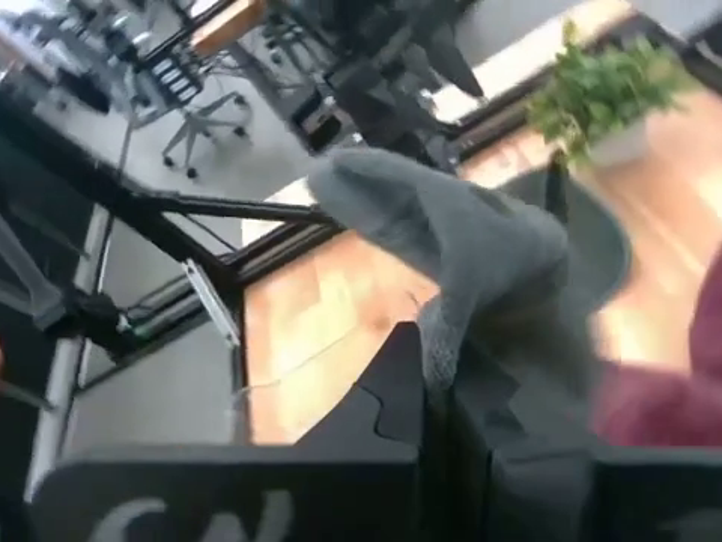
> Seen from the camera, which is farther off, the point at [109, 252] or the point at [325, 315]? Tell me briefly.
Probably the point at [109, 252].
> I want the depth gap: how far behind the point at [564, 178] is the point at [206, 300], in meters? Tell me briefly.
It's 0.196m farther away.
> I'm trying to tell which is farther from the camera, the point at [77, 208] or the point at [321, 252]. Tell me briefly.
The farther one is the point at [77, 208].
> Depth to the point at [232, 289], please. (Unit: meters) Tell me briefly.
Somewhere near 0.815m.
